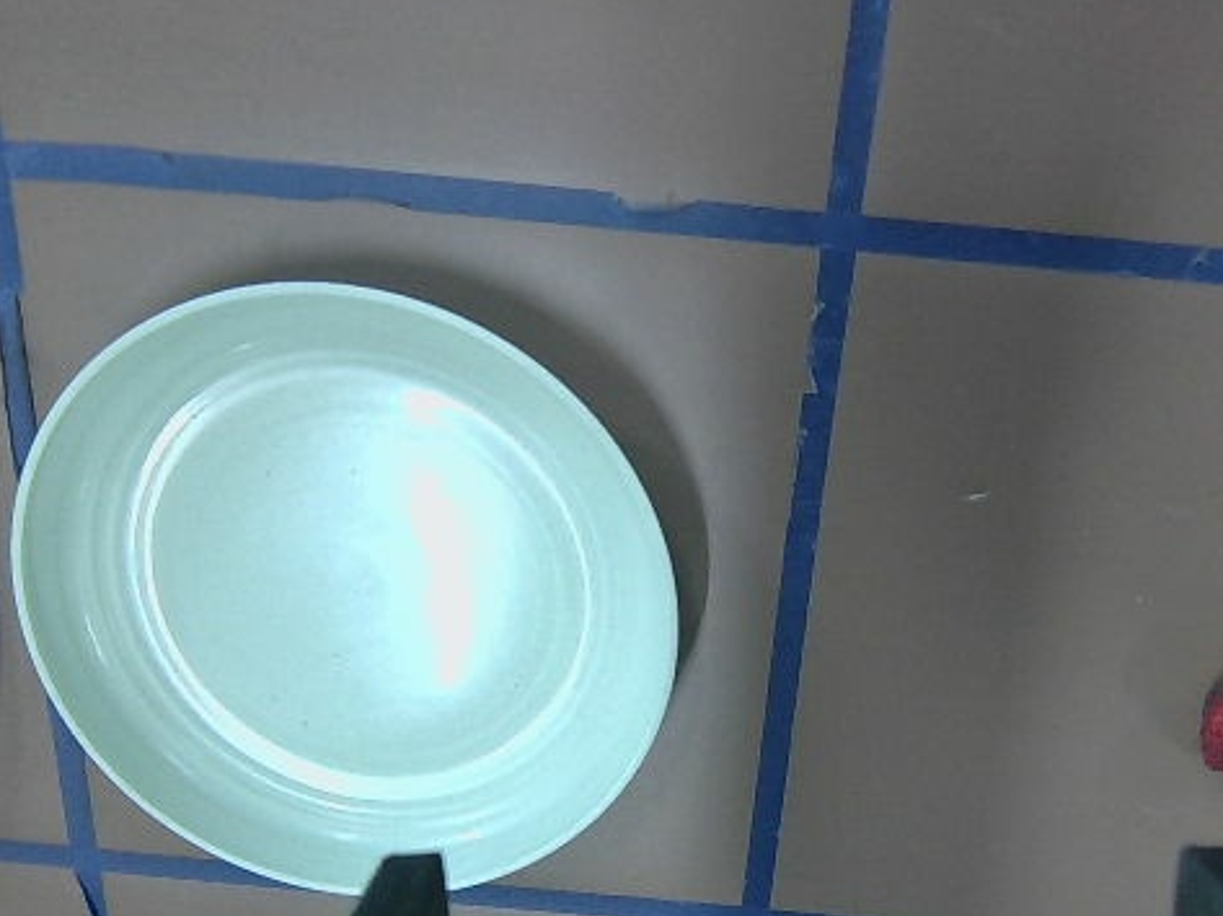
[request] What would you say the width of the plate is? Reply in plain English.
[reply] About 195 millimeters, judging by the image.
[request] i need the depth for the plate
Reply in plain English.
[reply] That's 372 millimeters.
